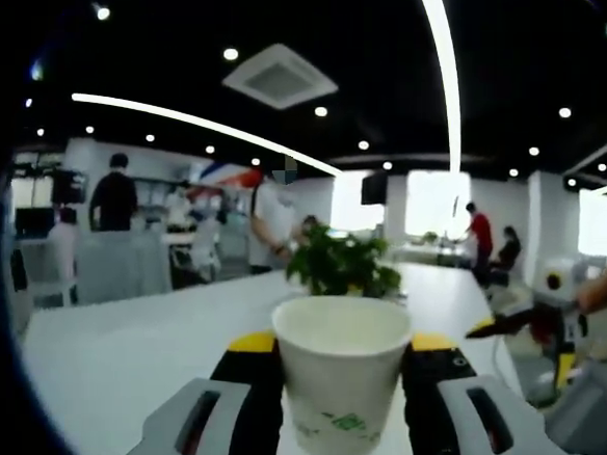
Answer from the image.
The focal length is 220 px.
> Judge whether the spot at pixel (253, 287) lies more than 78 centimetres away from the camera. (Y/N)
Y.
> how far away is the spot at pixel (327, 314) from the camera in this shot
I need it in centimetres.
Close to 11.8 centimetres.
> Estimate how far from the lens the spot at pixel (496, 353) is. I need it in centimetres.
It's about 35.1 centimetres away.
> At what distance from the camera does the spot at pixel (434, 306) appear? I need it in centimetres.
The spot at pixel (434, 306) sits about 75.9 centimetres away.
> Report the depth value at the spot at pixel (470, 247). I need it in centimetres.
267.7 centimetres or so.
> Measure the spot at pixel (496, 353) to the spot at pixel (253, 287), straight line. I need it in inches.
Around 39.0 inches.
